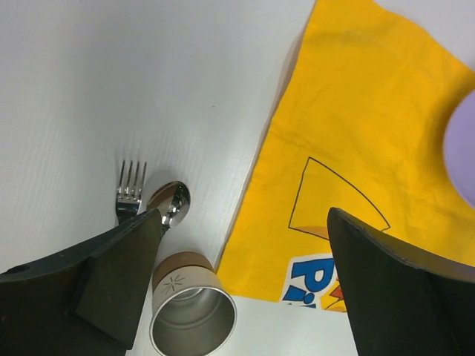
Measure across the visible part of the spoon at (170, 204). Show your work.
Physical span ≈ 4.0 cm
Endpoints: (159, 188), (181, 219)
Span in the image = √((181 - 159)² + (219 - 188)²) = 38 px
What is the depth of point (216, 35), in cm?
27.9
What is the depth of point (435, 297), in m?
0.065
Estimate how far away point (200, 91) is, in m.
0.287
